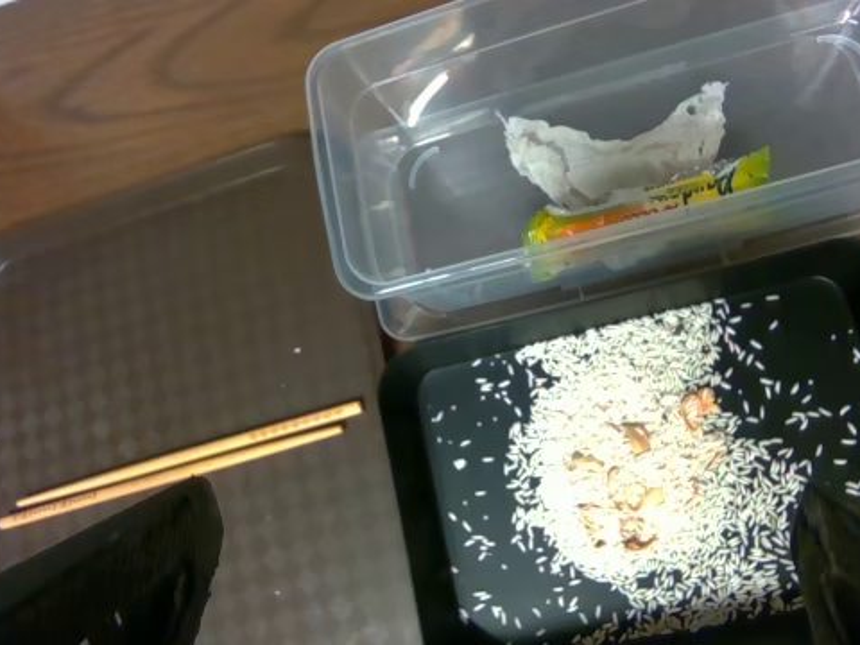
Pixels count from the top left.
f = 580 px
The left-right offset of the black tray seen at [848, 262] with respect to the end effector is 18.4 cm right.
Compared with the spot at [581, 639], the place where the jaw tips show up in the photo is higher.
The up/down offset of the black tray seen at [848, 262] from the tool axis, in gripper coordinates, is 2.8 cm down.
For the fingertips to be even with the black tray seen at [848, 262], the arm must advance 22.0 cm.
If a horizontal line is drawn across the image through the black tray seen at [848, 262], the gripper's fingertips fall below it.
